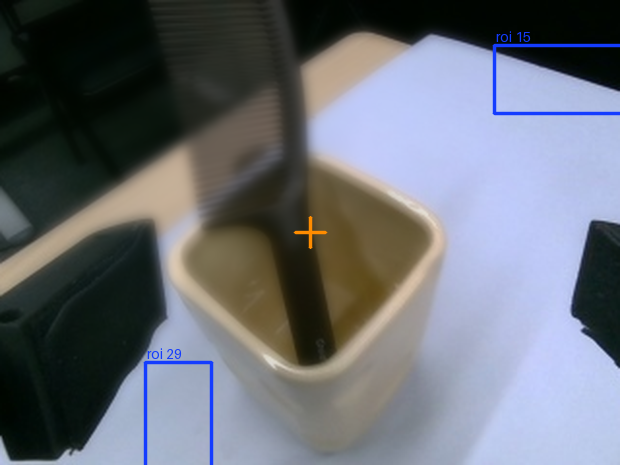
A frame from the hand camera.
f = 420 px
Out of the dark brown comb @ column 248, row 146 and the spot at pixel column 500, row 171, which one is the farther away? The spot at pixel column 500, row 171 is the farther one.
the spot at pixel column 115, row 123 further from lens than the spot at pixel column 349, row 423 yep
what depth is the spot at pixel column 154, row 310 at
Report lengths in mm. Roughly 92 mm from the viewpoint.
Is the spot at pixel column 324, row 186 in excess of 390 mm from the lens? nope
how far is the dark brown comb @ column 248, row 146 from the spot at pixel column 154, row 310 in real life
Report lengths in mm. My estimate is 72 mm.
